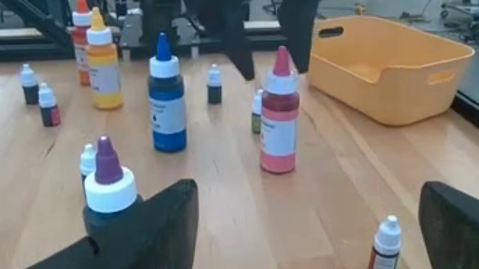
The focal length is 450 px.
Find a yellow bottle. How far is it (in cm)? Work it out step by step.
Position in the image: (100, 49)
Endpoints: (97, 8), (108, 109)
Apparent size = √((108 - 97)² + (109 - 8)²) = 102 px
True size ≈ 11.6 cm
Distance from the camera = focal length × true size / apparent size = 450 × 11.6 / 102 = 51.2 cm
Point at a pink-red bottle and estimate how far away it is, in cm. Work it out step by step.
Position in the image: (280, 92)
Endpoints: (277, 173), (283, 46)
Apparent size = √((283 - 277)² + (173 - 46)²) = 127 px
True size ≈ 11.5 cm
Distance from the camera = focal length × true size / apparent size = 450 × 11.5 / 127 = 40.7 cm
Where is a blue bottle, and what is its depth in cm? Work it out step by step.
Position in the image: (165, 78)
Endpoints: (162, 34), (170, 152)
Apparent size = √((170 - 162)² + (152 - 34)²) = 118 px
True size ≈ 11.5 cm
Distance from the camera = focal length × true size / apparent size = 450 × 11.5 / 118 = 43.9 cm
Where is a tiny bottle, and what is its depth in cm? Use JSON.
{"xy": [387, 237], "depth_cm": 29.8}
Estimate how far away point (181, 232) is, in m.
0.091
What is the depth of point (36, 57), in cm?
68.4
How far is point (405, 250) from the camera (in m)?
0.337
